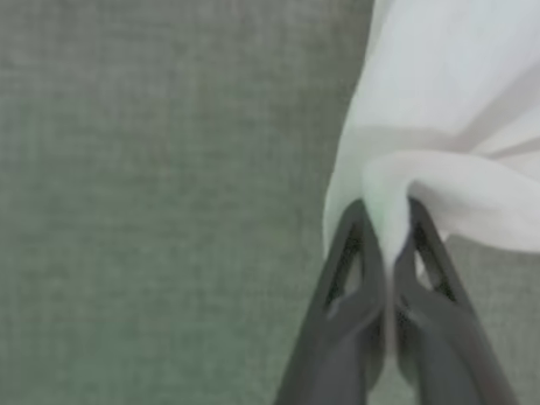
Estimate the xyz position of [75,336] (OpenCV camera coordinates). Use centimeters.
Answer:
(-3.9, 2.7, 13.5)

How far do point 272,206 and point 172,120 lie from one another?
0.03 m

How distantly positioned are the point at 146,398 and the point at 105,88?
6.7cm

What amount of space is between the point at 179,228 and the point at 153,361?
0.096 feet

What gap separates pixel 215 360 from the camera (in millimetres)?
135

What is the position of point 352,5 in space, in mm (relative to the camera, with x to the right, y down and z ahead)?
(17, -42, 120)

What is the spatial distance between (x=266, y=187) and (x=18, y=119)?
2.01 inches

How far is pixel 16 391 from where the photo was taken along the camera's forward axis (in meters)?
0.14

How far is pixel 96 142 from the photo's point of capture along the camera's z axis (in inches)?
5.00

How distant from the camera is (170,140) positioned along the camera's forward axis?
0.415 feet

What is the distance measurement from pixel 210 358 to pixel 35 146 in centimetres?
5.7

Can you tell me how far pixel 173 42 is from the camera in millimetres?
123

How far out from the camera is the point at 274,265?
13.0 cm

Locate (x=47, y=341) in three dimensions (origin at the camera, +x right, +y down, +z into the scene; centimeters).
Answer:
(-4.5, 2.8, 13.5)

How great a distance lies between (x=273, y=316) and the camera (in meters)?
0.13

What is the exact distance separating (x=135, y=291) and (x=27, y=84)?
4.8cm

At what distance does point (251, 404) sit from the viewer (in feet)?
0.45

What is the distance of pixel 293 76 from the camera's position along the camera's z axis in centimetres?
12.3
